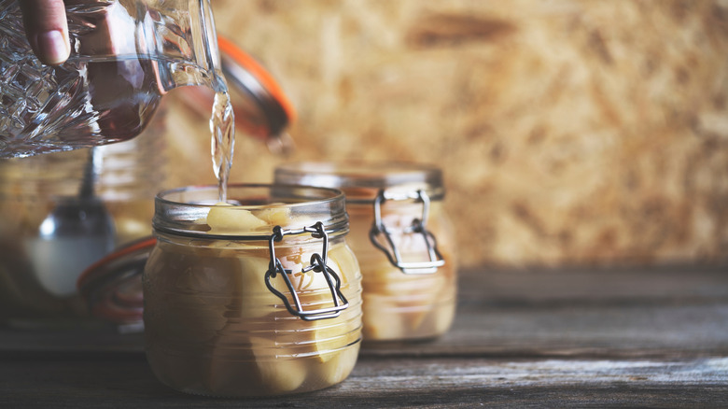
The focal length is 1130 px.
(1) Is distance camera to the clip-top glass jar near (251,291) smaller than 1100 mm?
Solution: Yes.
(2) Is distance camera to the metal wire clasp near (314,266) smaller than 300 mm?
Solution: No.
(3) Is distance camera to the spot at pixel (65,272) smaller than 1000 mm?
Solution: Yes.
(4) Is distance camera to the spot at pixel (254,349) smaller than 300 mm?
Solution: No.
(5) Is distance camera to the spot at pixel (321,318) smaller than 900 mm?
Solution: Yes.
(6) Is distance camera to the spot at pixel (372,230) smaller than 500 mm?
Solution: No.
